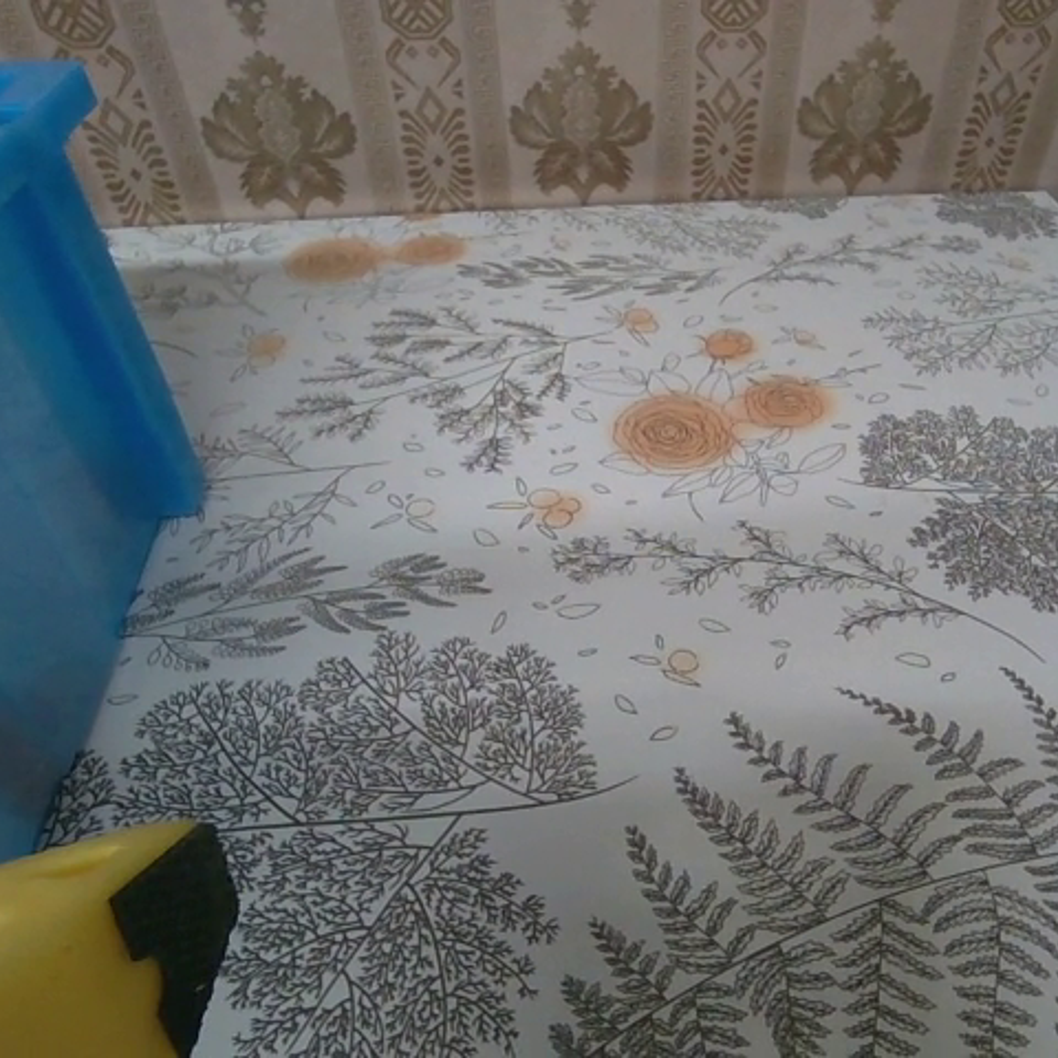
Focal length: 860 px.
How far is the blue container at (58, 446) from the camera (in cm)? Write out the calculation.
Physical size ≈ 16.1 cm
Edges: (66, 65), (66, 770)
Apparent size = 770 − 65 = 705 px
Depth = focal length × physical size / apparent size = 860 × 16.1 / 705 = 19.6 cm
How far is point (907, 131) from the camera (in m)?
0.432
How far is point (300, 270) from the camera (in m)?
0.358
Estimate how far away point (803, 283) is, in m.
0.356
